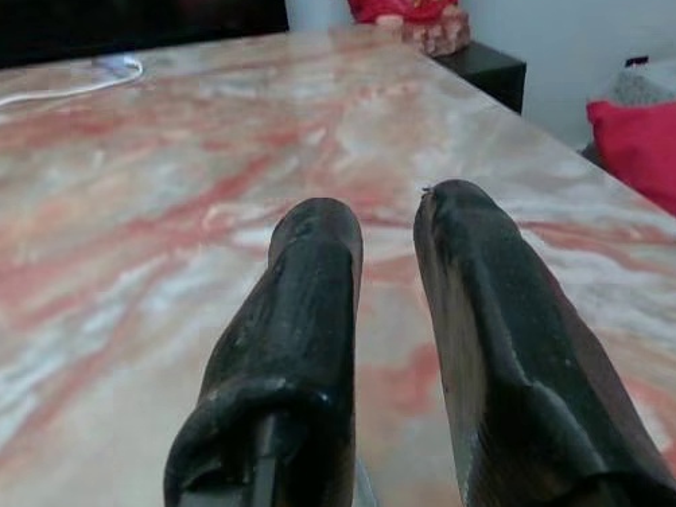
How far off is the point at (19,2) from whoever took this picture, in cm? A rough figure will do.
90 centimeters.
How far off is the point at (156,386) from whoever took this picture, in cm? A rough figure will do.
22 centimeters.
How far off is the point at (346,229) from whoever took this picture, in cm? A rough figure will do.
9 centimeters.
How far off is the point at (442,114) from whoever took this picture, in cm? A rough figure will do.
43 centimeters.
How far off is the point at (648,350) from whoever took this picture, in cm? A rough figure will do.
21 centimeters.
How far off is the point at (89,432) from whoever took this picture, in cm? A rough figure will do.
20 centimeters.
